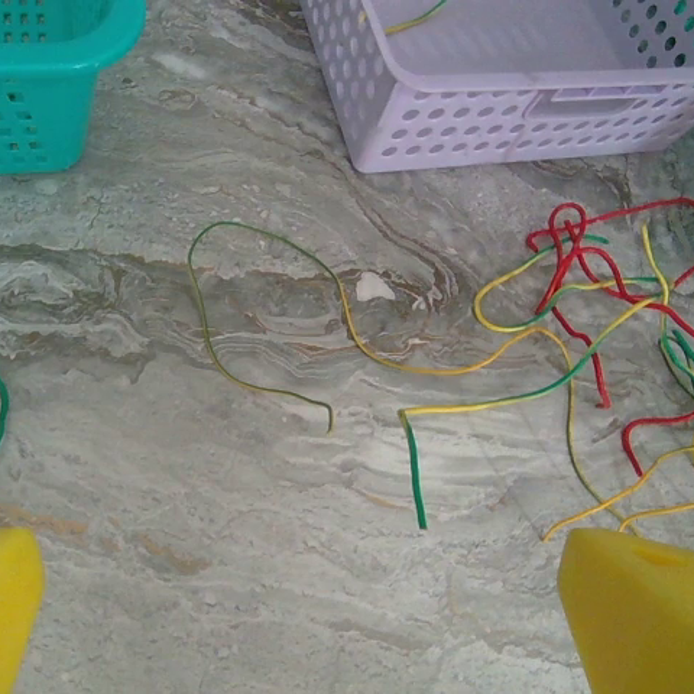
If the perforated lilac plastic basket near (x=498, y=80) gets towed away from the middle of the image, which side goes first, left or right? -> right
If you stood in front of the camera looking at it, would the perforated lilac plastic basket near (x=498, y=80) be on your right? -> no
